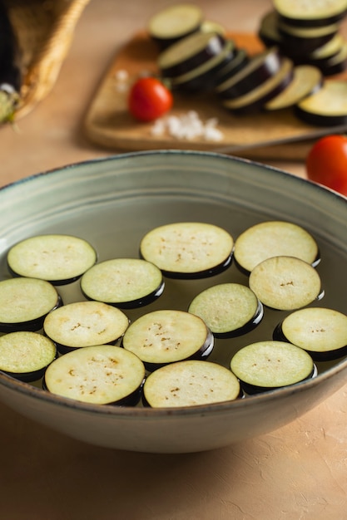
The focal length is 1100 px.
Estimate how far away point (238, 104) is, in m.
1.012
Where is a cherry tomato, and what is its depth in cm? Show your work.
Pixel: (149, 99)
Opposite edges: (130, 111), (167, 88)
Apparent size = √((167 - 130)² + (111 - 88)²) = 44 px
Actual size ≈ 4.0 cm
Distance from the camera = focal length × actual size / apparent size = 1100 × 4.0 / 44 = 100.0 cm
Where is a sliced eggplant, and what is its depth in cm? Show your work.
Pixel: (97, 375)
Opposite edges: (45, 375), (144, 377)
Apparent size = √((144 - 45)² + (377 - 375)²) = 99 px
Actual size ≈ 5.7 cm
Distance from the camera = focal length × actual size / apparent size = 1100 × 5.7 / 99 = 63.3 cm
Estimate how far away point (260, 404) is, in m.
0.584
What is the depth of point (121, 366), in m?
0.638
